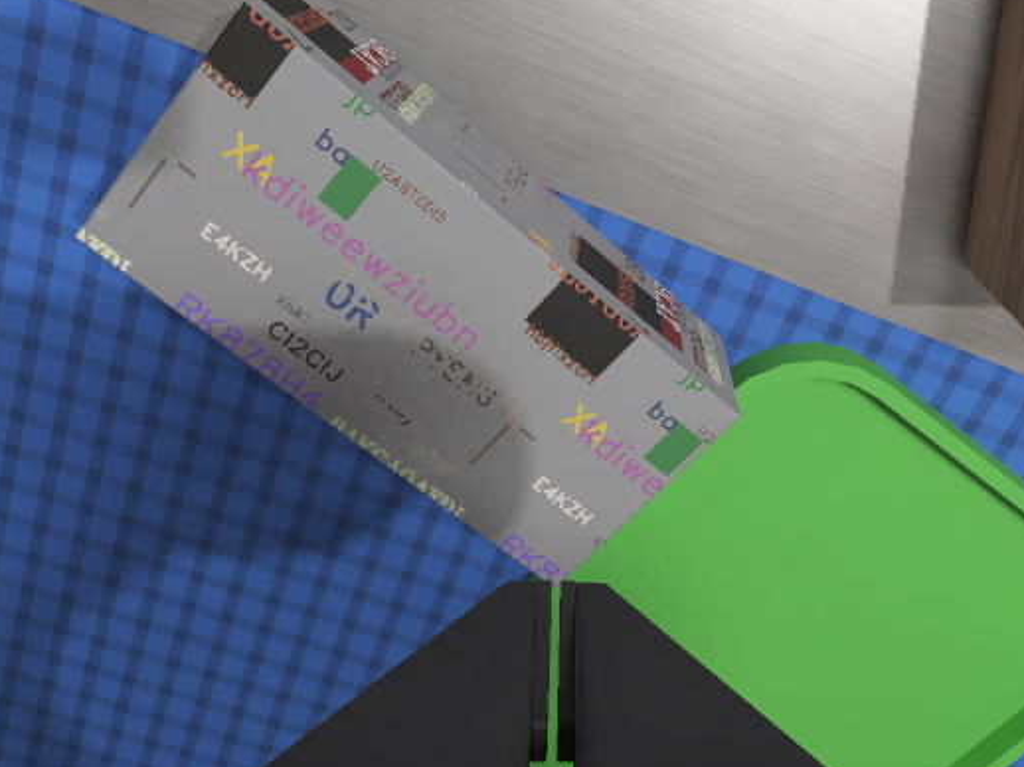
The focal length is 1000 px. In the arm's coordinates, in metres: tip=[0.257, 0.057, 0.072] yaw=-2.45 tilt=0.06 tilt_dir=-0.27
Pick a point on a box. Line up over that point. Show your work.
Box: pixel (414, 285)
Going straight down, the gripper lands at: (589, 198)
Error right in the image ~ -0.037 m
Error up in the image ~ -0.008 m
Image right, in the arm's axes = (cos(yaw), sin(yaw)) = (cos(-2.45), sin(-2.45)) = (-0.770, -0.638)
Image up, in the arm's axes = (-sin(yaw), cos(yaw)) = (0.638, -0.770)
Move = error right * image right + error up * image up = -0.037 * (-0.770, -0.638) + (-0.008) * (0.638, -0.770) = (0.023, 0.030) m
New position = tip + move = (0.257, 0.057) + (0.023, 0.030) = (0.280, 0.087) m
Distance to move = sqrt(0.023**2 + 0.030**2) = 0.038 m
Lined up before the move (within 0.02 m)? 0.038 >= 0.02, so no
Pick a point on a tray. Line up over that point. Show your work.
Tray: pixel (870, 582)
Going straight down, the gripper lands at: (589, 198)
Error right in the image ~ 0.088 m
Error up in the image ~ -0.115 m
Image right, in the arm's axes = (cos(yaw), sin(yaw)) = (cos(-2.45), sin(-2.45)) = (-0.770, -0.638)
Image up, in the arm's axes = (-sin(yaw), cos(yaw)) = (0.638, -0.770)
Move = error right * image right + error up * image up = 0.088 * (-0.770, -0.638) + (-0.115) * (0.638, -0.770) = (-0.141, 0.032) m
New position = tip + move = (0.257, 0.057) + (-0.141, 0.032) = (0.116, 0.089) m
Distance to move = sqrt((-0.141)**2 + 0.032**2) = 0.145 m
Lined up before the move (within 0.02 m)? 0.145 >= 0.02, so no
